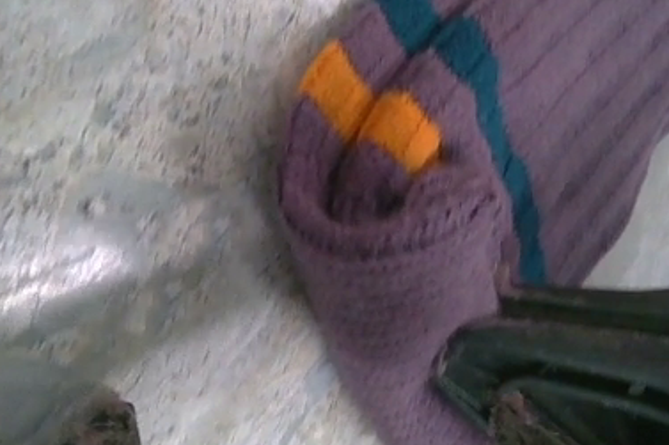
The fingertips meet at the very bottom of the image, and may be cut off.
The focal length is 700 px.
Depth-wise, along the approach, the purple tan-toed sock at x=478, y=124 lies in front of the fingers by 4 centimeters.
